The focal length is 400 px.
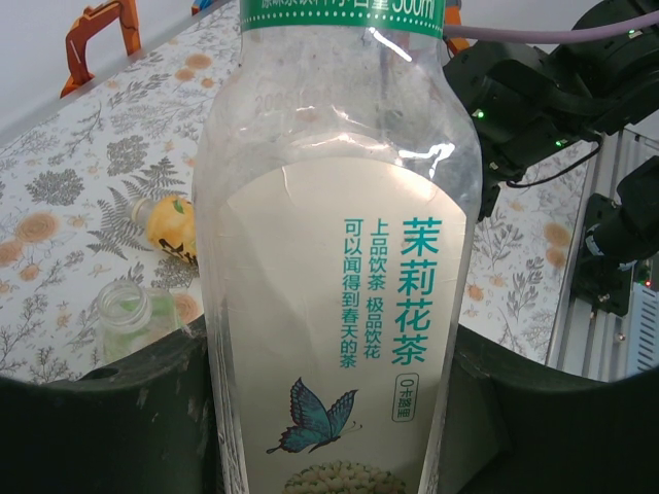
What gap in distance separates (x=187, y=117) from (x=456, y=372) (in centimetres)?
58.6

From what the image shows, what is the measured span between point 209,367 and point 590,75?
33.7 centimetres

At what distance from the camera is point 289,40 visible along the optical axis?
7.0cm

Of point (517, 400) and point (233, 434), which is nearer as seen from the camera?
point (517, 400)

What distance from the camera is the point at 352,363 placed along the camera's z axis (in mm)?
75

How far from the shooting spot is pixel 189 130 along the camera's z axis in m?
0.566

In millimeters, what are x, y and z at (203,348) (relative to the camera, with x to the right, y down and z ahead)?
(-27, 22, 90)

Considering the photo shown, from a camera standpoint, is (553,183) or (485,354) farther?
(553,183)

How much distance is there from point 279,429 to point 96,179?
20.32 inches

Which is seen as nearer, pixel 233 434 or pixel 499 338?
pixel 233 434

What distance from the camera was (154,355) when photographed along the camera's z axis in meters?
0.083

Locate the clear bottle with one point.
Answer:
(340, 258)

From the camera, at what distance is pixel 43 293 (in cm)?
41.5

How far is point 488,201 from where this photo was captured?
0.412 metres

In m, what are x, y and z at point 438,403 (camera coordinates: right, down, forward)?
(0.023, 0.032, 0.082)

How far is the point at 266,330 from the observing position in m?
0.074

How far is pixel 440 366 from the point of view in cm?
7.8

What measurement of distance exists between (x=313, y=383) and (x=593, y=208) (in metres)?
0.660
